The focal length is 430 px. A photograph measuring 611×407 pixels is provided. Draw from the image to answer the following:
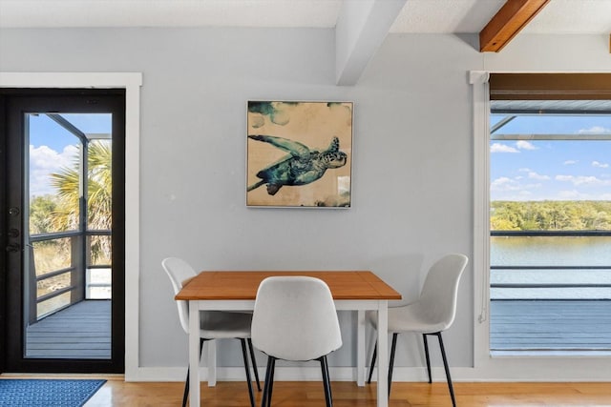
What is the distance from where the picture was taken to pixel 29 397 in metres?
2.58

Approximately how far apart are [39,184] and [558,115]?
373 cm

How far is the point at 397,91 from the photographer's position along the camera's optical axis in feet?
9.67

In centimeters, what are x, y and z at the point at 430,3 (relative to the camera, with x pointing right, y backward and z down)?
(75, -255, -120)

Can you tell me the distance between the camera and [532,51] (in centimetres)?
295

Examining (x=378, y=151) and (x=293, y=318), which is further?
(x=378, y=151)

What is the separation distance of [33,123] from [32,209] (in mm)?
612

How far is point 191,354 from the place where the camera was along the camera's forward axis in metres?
2.19

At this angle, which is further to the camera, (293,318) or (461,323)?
(461,323)

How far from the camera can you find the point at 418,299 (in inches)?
115

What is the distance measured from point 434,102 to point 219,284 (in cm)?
189

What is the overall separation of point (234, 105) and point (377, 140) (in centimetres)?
102

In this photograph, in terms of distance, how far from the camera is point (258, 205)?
9.48 ft

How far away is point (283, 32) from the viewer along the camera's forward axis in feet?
9.62

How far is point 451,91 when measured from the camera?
295 centimetres

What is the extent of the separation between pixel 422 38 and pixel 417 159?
84cm

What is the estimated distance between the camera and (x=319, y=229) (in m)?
2.94

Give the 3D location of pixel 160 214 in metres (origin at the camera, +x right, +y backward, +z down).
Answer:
(-0.99, -2.90, 0.08)

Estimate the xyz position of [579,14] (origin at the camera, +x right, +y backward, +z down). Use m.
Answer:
(1.73, -2.70, -1.20)

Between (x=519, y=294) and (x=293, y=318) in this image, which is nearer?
(x=293, y=318)

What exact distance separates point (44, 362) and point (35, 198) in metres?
1.15
